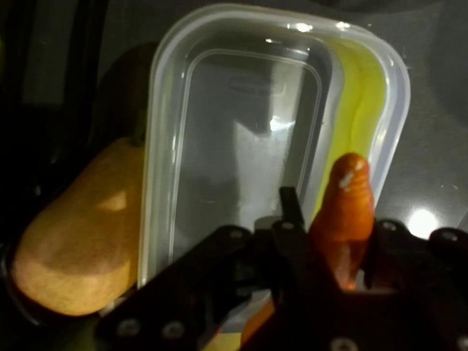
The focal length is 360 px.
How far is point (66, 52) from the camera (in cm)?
18.9
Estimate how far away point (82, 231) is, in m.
0.176
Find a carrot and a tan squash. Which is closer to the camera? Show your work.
Carrot: at (345, 210), depth ≈ 12.7 cm
Tan squash: at (85, 234), depth ≈ 17.6 cm
Compare the depths: 12.7 < 17.6
Closer to the camera: carrot
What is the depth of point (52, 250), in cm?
17.4
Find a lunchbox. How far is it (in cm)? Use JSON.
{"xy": [364, 97], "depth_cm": 18.8}
